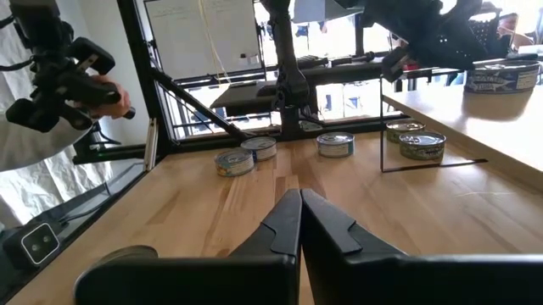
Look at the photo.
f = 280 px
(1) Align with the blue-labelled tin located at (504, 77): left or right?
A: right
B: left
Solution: A: right
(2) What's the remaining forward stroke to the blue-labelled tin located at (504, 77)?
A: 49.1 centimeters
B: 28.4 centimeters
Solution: B: 28.4 centimeters
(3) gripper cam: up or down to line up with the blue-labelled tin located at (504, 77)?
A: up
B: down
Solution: A: up
